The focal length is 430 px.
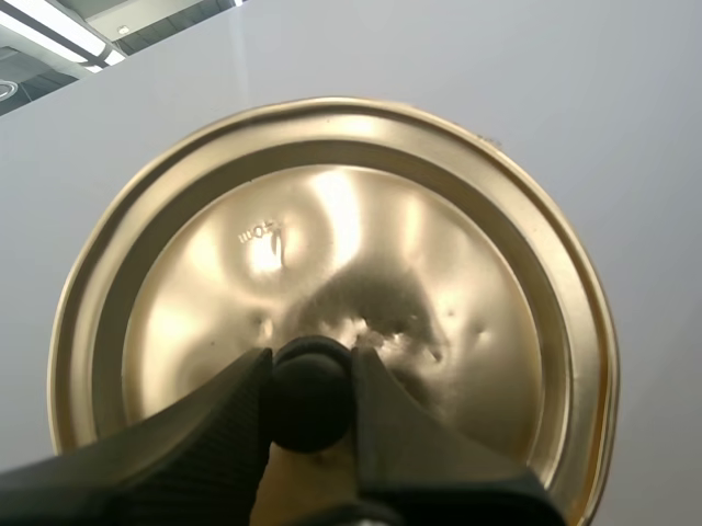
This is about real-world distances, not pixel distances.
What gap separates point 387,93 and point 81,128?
31.6cm

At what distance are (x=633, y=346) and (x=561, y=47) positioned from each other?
1.002 ft

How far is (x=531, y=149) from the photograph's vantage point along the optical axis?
1.262 ft

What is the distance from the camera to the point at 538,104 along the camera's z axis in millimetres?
389

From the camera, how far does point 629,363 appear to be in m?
0.436

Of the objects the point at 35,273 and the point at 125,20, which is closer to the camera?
the point at 35,273

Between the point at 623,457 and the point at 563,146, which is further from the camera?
the point at 623,457

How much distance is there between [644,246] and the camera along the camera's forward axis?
40.8 cm

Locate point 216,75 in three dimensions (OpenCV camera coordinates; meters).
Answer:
(-0.147, -0.194, 0.440)

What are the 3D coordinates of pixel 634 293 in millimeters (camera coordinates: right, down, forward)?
(273, 31, 418)

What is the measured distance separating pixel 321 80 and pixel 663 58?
1.039ft

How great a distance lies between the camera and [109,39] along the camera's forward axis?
22.97 inches

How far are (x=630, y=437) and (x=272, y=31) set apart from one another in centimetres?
57.7

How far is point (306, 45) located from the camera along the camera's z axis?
43.7 cm

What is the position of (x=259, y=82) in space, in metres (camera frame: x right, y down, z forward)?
(-0.102, -0.185, 0.437)

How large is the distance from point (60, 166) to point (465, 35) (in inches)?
16.96

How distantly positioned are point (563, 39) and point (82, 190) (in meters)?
0.496

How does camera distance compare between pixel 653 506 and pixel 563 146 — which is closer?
pixel 563 146

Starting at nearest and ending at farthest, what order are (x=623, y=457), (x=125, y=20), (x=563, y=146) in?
(x=563, y=146)
(x=623, y=457)
(x=125, y=20)

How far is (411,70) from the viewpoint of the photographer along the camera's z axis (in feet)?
1.389

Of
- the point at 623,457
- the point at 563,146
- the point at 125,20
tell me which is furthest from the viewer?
the point at 125,20

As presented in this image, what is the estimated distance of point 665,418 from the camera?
45.6 centimetres

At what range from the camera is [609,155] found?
1.280ft
